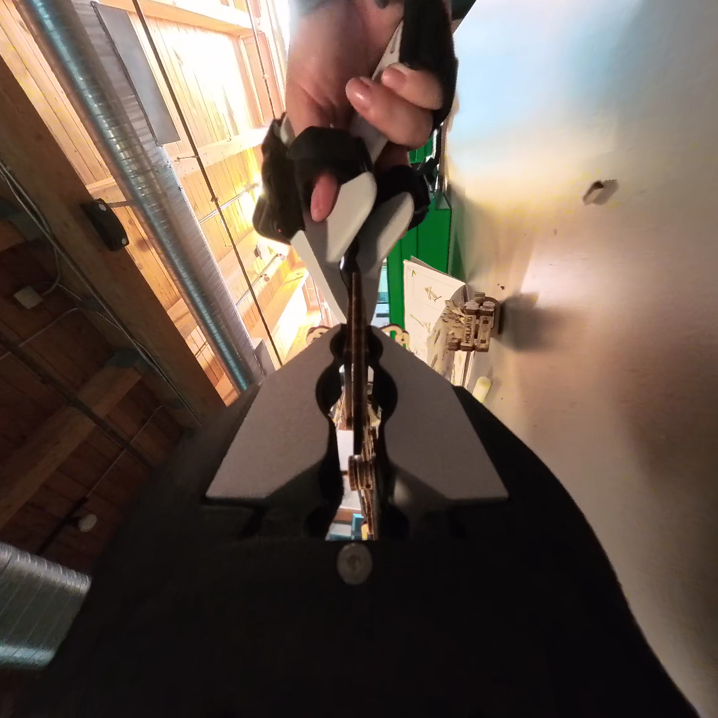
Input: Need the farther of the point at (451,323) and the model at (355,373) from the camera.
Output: point at (451,323)
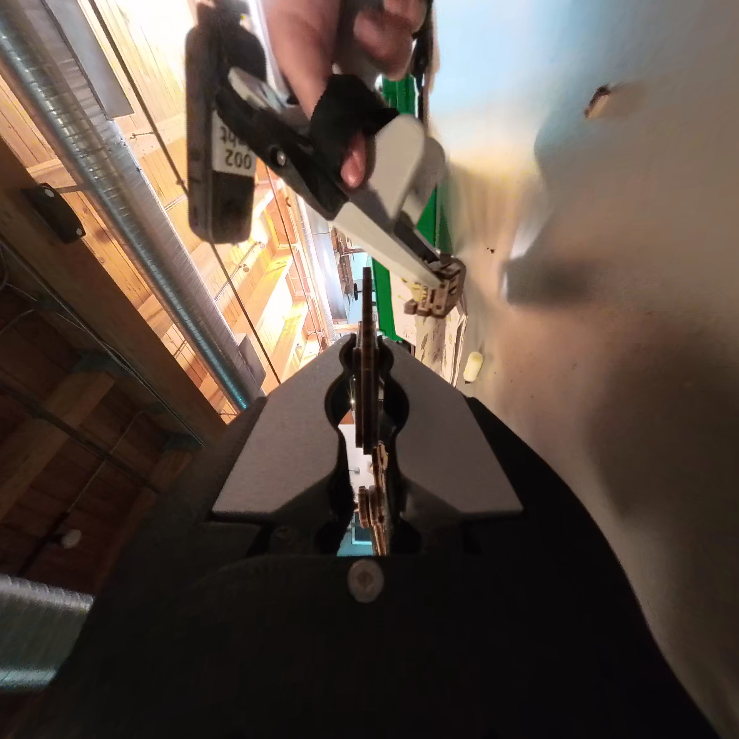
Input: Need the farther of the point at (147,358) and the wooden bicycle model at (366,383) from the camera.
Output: point at (147,358)
